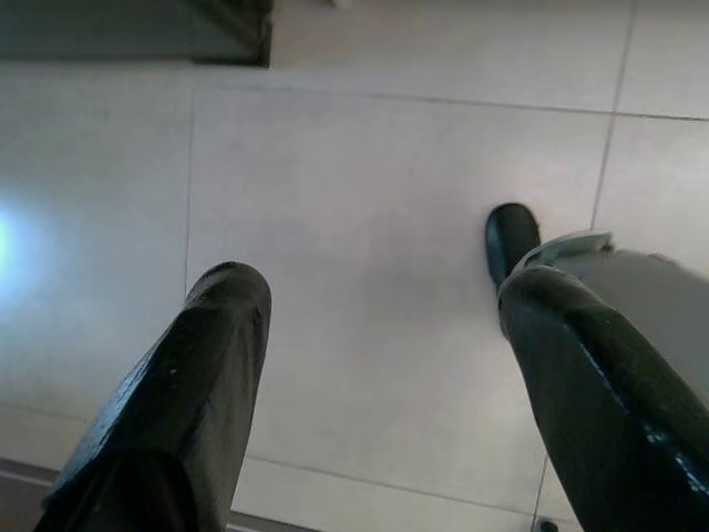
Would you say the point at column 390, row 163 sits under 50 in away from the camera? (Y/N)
Y
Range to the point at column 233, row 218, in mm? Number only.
668
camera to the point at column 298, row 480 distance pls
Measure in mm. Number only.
708
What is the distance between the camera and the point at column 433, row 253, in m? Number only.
0.618
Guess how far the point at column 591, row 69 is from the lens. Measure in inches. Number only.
21.7
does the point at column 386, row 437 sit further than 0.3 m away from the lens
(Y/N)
Y
